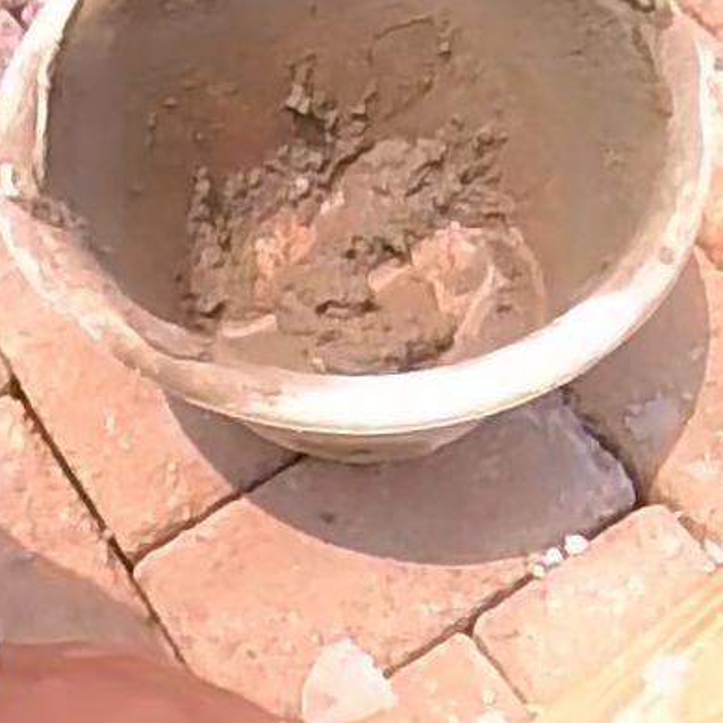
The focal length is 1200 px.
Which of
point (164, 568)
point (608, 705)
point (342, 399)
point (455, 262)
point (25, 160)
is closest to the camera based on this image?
point (342, 399)

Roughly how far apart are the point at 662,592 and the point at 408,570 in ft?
0.36

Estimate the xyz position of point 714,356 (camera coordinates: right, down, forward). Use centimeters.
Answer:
(16.6, -0.2, 56.6)

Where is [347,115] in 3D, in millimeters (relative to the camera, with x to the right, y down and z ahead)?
(-7, -120, 587)

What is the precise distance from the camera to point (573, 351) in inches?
15.39

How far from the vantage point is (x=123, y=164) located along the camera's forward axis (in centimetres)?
51.0

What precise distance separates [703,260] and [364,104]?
0.606 ft

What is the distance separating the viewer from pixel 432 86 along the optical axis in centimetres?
56.9

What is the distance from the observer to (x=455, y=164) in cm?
58.6

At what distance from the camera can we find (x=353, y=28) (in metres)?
0.55

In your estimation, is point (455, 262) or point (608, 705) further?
point (455, 262)

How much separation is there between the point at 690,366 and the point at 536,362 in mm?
200

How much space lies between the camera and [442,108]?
0.58 m

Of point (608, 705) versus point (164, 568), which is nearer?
point (608, 705)

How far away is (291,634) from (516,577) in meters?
0.10

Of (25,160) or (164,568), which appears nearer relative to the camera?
(25,160)

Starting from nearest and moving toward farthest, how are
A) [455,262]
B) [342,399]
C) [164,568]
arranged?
[342,399] < [164,568] < [455,262]

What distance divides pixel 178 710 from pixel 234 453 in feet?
0.58

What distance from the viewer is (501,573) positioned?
0.53 meters

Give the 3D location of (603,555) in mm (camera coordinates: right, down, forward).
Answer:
(106, 85, 528)

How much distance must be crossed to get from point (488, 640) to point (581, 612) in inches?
1.61

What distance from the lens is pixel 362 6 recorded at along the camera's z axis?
54.1cm

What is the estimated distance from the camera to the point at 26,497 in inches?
21.34
